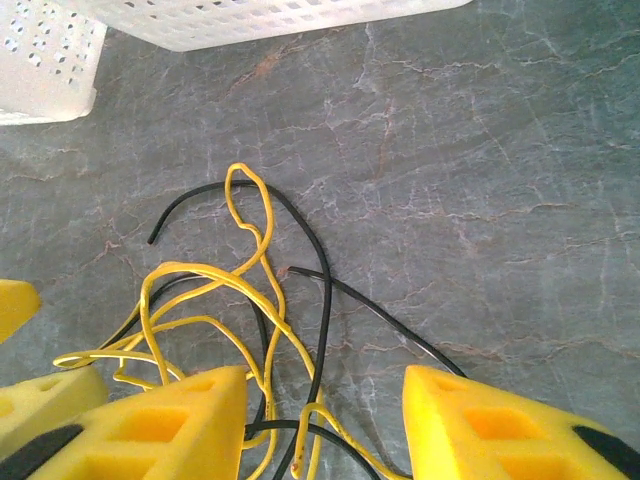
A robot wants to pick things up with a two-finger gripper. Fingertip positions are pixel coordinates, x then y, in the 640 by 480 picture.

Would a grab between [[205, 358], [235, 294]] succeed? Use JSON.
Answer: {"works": false, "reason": "finger_hits_object"}

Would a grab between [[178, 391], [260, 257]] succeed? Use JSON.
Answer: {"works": true}

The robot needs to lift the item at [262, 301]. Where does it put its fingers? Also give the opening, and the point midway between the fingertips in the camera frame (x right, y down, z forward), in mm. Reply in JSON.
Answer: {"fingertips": [[185, 395], [255, 256]], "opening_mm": 79, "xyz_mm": [-52, 45, 194]}

